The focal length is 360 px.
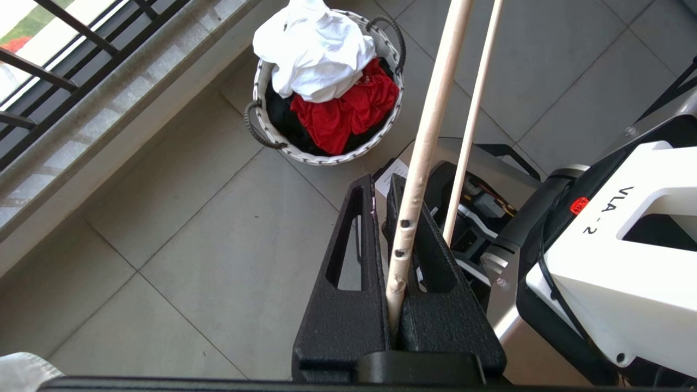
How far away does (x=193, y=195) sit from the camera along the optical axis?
1.154 m

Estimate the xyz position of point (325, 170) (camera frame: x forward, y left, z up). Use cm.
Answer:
(118.2, 7.0, 9.9)

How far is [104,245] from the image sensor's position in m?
1.130

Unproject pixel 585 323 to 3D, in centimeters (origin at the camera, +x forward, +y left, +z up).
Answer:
(33.5, -22.7, -11.7)

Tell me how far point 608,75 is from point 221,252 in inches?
57.70

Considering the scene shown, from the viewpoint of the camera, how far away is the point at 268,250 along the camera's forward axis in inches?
46.08

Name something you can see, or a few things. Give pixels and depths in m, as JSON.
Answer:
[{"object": "garment", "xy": [312, 51], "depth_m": 0.752}, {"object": "laundry basket", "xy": [326, 158], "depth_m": 0.887}]

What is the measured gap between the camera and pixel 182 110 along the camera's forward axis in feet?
3.565

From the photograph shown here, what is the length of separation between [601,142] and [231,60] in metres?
1.277

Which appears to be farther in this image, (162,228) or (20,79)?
(162,228)

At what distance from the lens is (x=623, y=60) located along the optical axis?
125.0 centimetres

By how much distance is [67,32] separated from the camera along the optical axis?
2.476ft

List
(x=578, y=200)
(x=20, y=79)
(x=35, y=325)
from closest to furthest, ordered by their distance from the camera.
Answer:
1. (x=578, y=200)
2. (x=20, y=79)
3. (x=35, y=325)

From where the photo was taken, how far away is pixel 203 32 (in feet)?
2.934

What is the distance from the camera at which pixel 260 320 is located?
117.4 centimetres

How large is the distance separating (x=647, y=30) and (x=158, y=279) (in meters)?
1.884

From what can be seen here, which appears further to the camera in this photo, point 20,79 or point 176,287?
point 176,287

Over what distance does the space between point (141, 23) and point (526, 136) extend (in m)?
1.184
